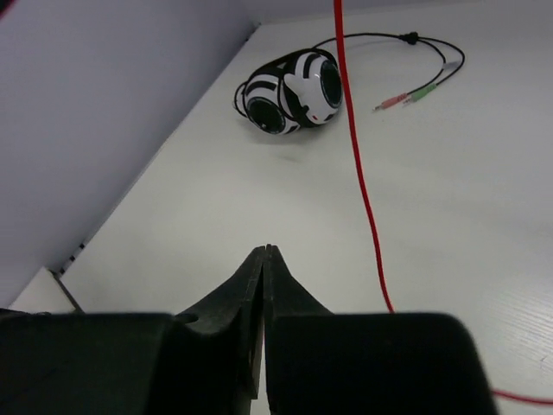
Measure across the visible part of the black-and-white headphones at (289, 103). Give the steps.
Physical size ≈ 10.3 cm
Opposite edges: (279, 58), (296, 130)
Size in the image = √((296 − 279)² + (130 − 58)²) = 74 px
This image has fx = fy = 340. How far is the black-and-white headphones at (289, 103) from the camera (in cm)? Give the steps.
Depth = focal length × physical size / size in the image = 340 × 10.3 / 74 = 47.3 cm
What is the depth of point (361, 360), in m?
0.031
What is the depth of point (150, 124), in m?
0.747
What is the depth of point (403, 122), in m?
0.440
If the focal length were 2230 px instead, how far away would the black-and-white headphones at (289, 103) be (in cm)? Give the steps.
Depth = focal length × physical size / size in the image = 2230 × 10.3 / 74 = 310.4 cm
